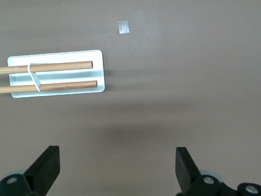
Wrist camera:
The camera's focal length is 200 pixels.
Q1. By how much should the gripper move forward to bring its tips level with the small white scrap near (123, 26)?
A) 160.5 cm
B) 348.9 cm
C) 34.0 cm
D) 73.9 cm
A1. C

